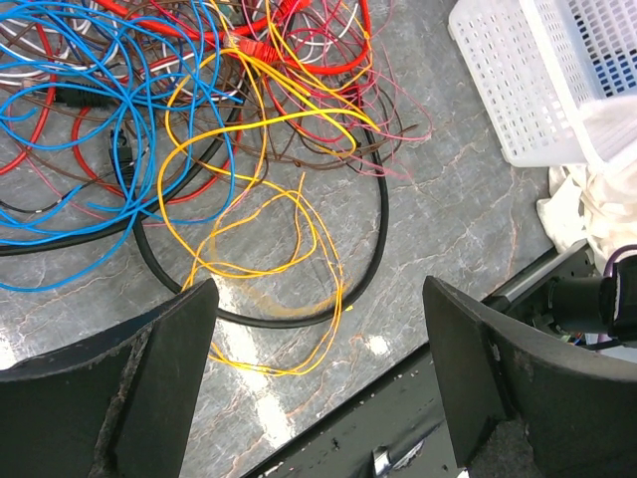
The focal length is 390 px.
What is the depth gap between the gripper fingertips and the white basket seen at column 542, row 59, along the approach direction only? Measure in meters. 0.263 m ahead.
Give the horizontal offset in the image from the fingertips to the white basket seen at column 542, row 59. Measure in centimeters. Estimate: 19.7 cm right.
